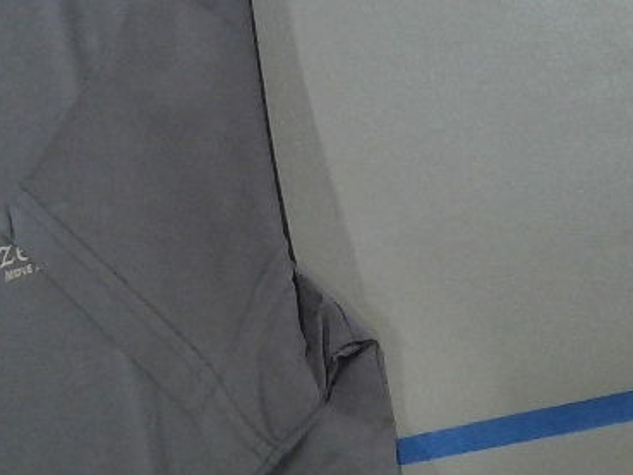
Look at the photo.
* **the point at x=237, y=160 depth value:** 12.9 in
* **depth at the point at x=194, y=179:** 13.1 in
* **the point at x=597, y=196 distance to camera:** 10.9 in
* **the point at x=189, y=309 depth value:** 13.0 in
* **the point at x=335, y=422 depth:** 11.8 in
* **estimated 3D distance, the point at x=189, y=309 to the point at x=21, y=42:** 6.1 in
